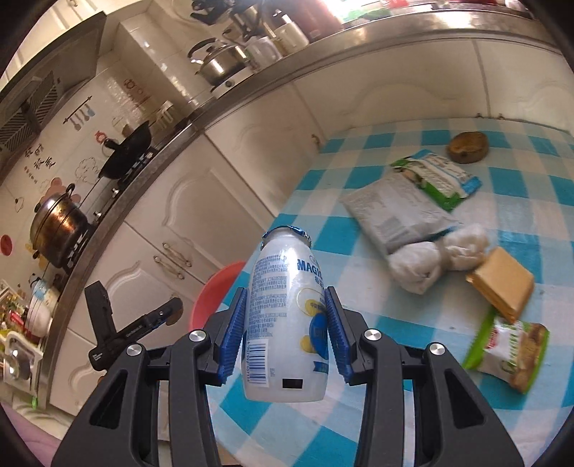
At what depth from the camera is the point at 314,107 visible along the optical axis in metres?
0.447

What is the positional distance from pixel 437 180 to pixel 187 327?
2.737 feet

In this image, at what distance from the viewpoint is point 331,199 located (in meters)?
0.322

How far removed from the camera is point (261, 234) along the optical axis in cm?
94.2

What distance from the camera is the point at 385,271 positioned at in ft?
0.674

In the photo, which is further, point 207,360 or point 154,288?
point 154,288

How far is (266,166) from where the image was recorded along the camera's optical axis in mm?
710

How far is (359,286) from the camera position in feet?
0.693

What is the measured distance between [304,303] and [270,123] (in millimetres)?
565

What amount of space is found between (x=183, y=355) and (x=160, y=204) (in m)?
0.683

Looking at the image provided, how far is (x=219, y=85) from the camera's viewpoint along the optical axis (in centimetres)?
69.5

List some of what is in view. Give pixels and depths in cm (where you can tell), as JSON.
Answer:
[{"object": "tan flat box", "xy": [502, 284]}, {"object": "checked table", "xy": [405, 331], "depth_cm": 15.8}, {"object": "white plastic drink bottle", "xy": [287, 316], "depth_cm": 8.8}, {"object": "small green snack wrapper", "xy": [509, 352]}]

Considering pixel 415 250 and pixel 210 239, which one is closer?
pixel 415 250

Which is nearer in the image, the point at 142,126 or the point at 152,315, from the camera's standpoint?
the point at 152,315

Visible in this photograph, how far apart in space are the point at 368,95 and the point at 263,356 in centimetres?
47.0

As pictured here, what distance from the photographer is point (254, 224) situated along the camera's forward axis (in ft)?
2.994

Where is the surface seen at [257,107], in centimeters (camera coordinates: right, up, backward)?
(-8.2, 34.7, -51.0)

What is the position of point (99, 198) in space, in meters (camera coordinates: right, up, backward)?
(-0.943, 0.197, -0.793)
